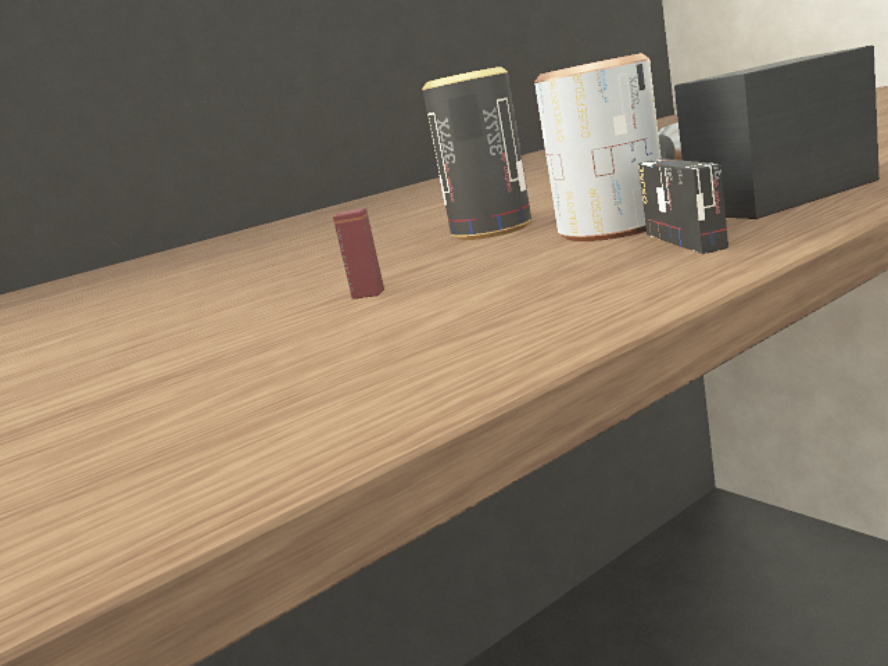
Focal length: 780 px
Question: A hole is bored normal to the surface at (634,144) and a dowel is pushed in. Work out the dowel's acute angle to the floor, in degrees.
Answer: 0 deg

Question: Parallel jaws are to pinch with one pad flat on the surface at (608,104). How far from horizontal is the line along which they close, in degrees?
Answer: 0 deg

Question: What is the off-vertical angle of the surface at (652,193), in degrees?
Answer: 0 deg

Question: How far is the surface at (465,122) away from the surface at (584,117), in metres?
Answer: 0.117 meters

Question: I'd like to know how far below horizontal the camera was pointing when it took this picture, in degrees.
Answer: 16 deg

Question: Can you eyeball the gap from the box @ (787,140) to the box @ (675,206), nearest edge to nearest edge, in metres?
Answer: 0.037 meters

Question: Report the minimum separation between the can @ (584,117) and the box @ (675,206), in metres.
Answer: 0.008 meters

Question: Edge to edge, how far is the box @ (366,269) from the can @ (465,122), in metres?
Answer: 0.132 meters

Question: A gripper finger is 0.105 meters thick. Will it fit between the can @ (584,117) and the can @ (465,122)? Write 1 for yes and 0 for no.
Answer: 0

